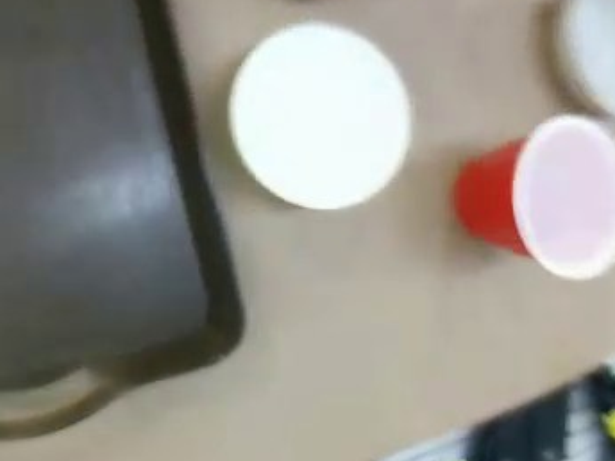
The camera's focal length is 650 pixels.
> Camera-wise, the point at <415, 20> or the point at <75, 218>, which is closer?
point at <75, 218>
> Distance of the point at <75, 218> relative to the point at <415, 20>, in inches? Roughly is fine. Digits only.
11
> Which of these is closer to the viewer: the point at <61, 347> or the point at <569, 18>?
point at <61, 347>
